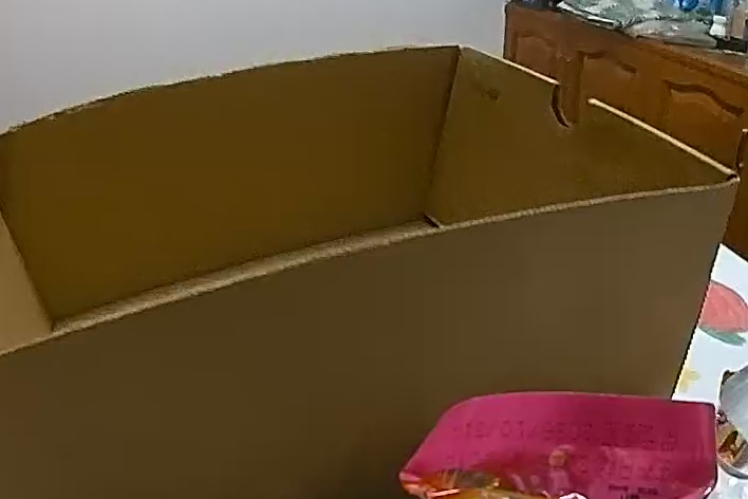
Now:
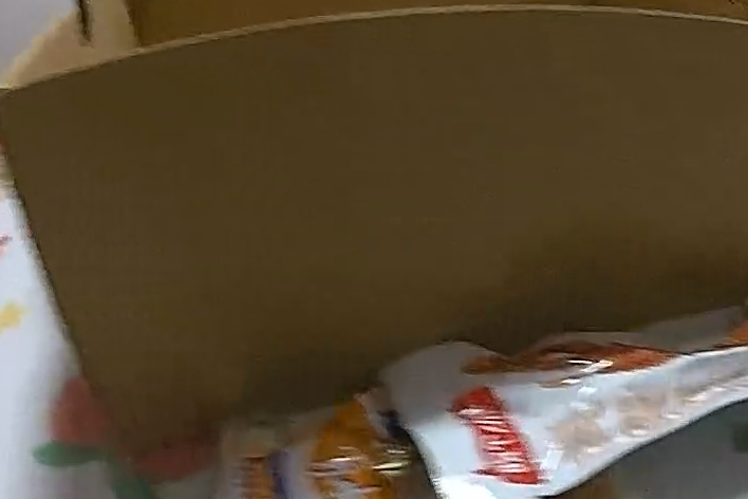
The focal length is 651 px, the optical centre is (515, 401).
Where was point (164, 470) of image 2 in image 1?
out of view
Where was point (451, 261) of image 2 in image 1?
[252, 486]
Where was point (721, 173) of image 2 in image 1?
[510, 358]
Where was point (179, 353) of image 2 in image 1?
out of view
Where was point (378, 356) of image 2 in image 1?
out of view
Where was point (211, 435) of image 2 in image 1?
out of view
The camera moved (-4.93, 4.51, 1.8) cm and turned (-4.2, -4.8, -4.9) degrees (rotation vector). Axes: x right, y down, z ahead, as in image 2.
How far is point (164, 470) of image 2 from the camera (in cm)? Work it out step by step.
In image 1: out of view, so can't triangulate
Depth ≈ 17.9 cm
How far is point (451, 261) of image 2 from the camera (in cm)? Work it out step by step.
In image 1: (252, 486)
Lens distortion: too large to triangulate
Depth ≈ 18.0 cm
